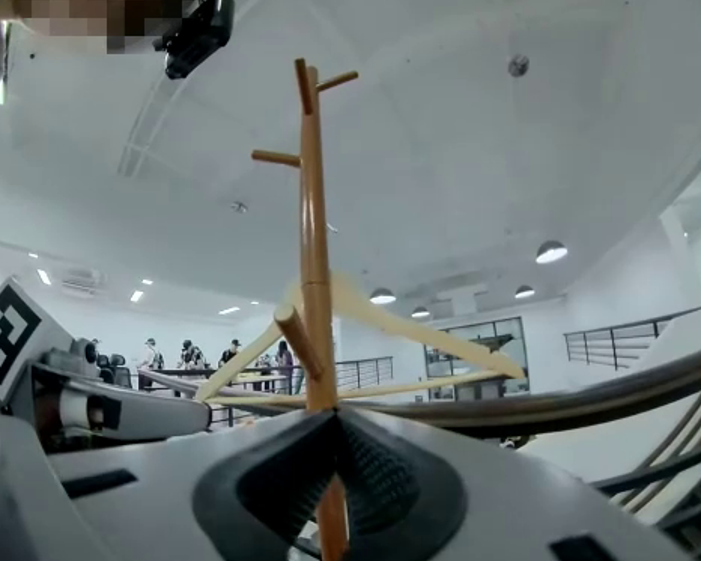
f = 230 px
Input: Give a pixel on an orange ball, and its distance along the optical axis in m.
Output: Not in the image.
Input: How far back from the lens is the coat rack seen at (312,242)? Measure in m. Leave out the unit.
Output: 0.25
